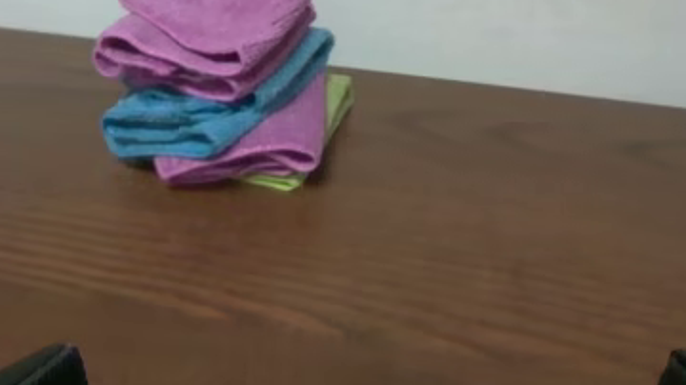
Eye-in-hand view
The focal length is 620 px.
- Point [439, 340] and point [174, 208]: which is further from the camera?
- point [174, 208]
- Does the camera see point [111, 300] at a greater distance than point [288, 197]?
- nope
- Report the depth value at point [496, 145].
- 50.6 cm
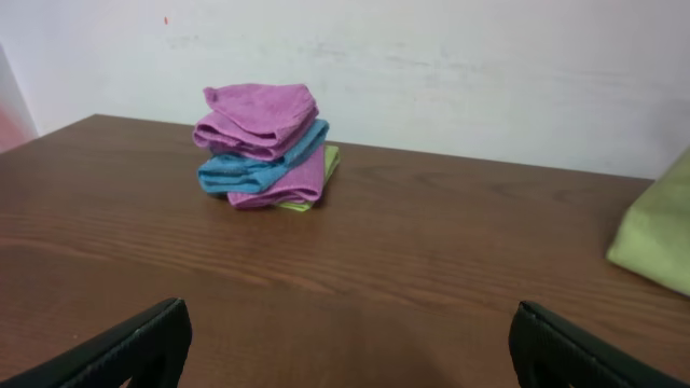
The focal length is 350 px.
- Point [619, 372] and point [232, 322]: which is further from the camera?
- point [232, 322]
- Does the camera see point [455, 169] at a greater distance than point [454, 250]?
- yep
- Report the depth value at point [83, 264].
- 33.5 cm
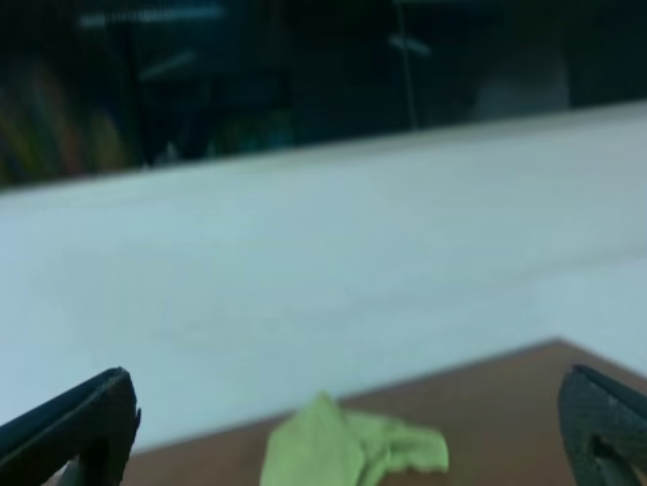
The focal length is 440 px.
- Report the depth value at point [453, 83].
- 71.1 cm
